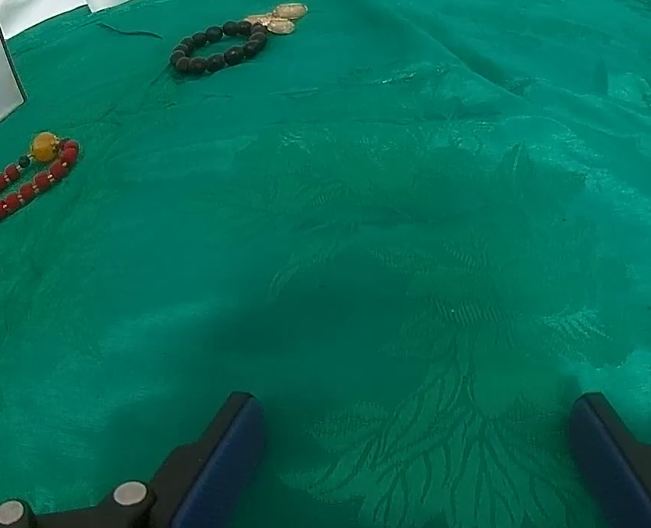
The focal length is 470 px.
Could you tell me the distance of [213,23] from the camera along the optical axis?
13.37 inches

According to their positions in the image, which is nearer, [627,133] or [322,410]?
[322,410]

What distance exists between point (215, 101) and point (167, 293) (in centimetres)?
13.0

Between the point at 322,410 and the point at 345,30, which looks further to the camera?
the point at 345,30

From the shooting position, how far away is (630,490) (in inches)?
2.54

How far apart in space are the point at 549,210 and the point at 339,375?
9.5 cm

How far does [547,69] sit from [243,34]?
8.37 inches

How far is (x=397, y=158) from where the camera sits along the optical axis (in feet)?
0.59

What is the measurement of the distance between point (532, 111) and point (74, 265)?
0.689 ft

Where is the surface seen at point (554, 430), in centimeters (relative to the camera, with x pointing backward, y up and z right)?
(-10.2, -4.3, 5.6)

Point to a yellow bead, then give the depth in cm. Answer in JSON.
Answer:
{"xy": [45, 146], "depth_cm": 22.8}

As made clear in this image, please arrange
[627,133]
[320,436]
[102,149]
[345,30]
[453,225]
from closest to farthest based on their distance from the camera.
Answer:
[320,436]
[453,225]
[627,133]
[102,149]
[345,30]

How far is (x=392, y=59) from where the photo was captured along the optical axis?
24.3cm

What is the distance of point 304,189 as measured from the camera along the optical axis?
0.577ft

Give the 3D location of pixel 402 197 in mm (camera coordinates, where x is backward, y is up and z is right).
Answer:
(-166, 24, 27)

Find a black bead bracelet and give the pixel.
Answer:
[219, 48]

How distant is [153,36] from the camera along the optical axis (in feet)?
1.13

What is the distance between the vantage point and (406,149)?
18.4cm

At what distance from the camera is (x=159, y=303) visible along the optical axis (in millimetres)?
147
